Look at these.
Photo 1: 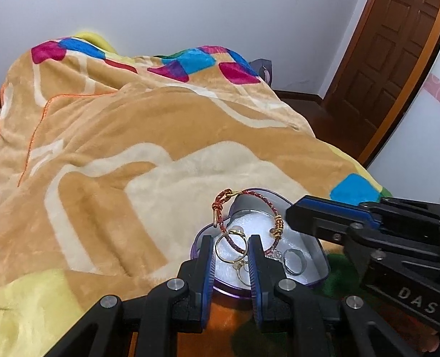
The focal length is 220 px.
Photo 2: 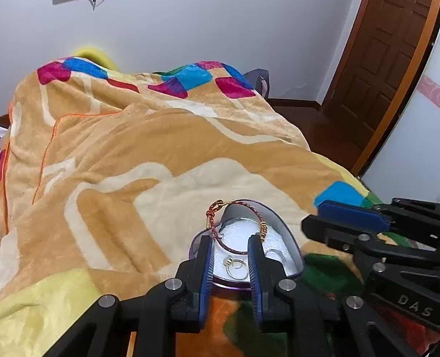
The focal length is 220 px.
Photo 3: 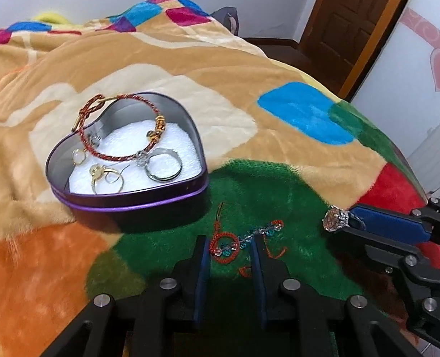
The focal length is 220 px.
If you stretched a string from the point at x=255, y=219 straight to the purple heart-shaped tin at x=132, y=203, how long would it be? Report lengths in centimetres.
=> 7.1 centimetres
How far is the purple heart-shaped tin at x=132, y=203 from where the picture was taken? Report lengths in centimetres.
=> 9.8 centimetres
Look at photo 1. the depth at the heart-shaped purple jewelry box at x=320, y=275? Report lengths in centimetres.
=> 13.7 centimetres
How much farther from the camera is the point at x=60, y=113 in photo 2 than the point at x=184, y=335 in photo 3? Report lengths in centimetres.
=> 29.8 centimetres
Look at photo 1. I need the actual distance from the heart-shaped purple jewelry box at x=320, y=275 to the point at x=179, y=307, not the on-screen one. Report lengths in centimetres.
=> 11.4 centimetres
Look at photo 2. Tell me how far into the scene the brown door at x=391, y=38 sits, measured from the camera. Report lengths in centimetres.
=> 109.6 centimetres
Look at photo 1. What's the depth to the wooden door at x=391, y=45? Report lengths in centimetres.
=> 112.4 centimetres
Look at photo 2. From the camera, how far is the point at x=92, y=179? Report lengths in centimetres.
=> 24.0 centimetres
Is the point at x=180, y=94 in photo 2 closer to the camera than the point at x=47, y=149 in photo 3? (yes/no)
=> No
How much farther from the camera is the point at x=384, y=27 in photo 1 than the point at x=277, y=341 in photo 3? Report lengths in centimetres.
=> 102.3 centimetres
